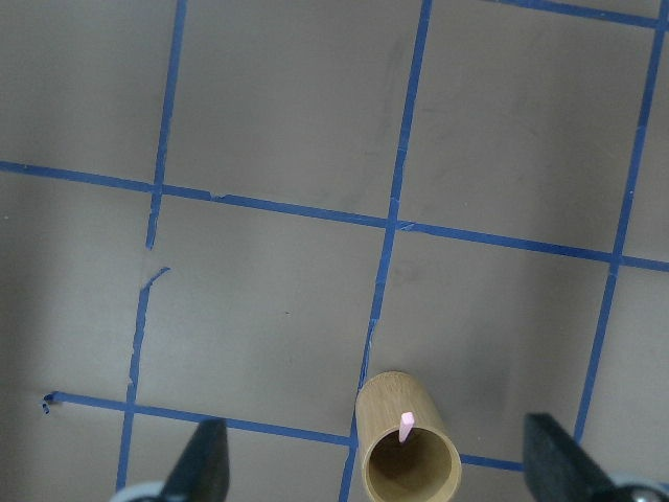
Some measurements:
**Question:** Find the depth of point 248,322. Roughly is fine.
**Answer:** Relative to the camera, point 248,322 sits at a depth of 51 cm.

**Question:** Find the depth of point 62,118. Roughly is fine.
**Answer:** Relative to the camera, point 62,118 sits at a depth of 49 cm.

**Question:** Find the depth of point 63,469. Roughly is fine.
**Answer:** Relative to the camera, point 63,469 sits at a depth of 53 cm.

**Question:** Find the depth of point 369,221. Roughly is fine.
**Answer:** Relative to the camera, point 369,221 sits at a depth of 50 cm.

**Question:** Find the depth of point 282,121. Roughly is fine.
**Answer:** Relative to the camera, point 282,121 sits at a depth of 49 cm.

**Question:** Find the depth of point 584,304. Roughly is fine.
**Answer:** Relative to the camera, point 584,304 sits at a depth of 50 cm.

